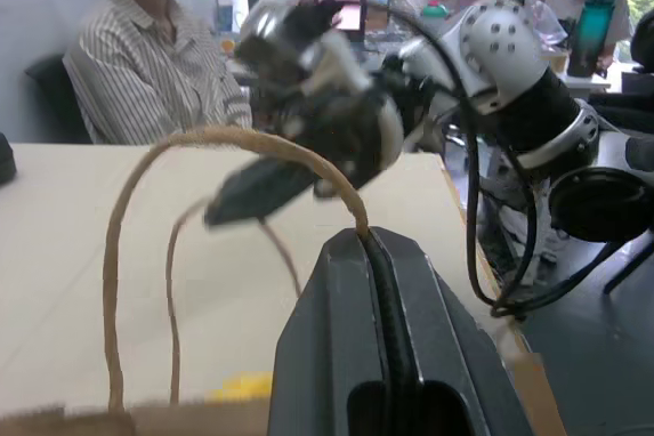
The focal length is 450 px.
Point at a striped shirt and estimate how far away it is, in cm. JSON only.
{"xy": [145, 87], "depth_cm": 86.6}
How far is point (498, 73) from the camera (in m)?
0.288
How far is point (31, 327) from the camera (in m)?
0.406
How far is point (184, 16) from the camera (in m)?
0.954
